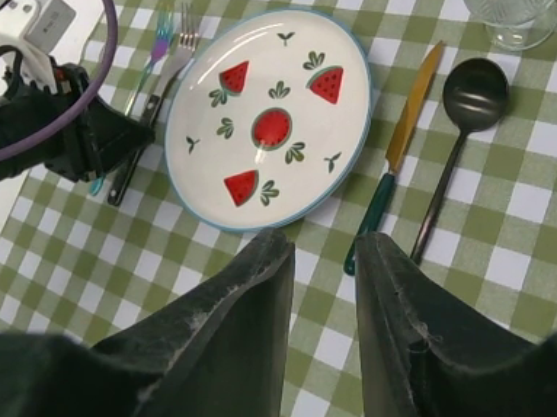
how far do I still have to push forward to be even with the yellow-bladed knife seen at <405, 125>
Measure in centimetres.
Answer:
23.2 cm.
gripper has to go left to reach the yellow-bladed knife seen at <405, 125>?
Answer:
no
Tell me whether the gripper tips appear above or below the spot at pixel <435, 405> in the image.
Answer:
In the image, the gripper tips are above the spot at pixel <435, 405>.
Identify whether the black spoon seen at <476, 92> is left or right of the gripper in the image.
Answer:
From what I can see, right.
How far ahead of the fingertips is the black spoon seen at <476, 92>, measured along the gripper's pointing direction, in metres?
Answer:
Approx. 0.223 m.
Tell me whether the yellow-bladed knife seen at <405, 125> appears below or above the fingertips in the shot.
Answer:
The yellow-bladed knife seen at <405, 125> appears above the fingertips in the shot.
